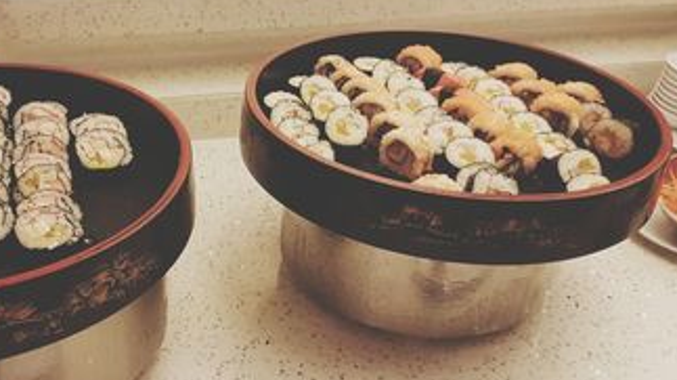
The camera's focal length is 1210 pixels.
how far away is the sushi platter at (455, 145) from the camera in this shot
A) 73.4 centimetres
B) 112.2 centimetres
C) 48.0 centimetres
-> B)
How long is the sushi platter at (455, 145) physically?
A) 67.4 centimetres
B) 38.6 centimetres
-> B)
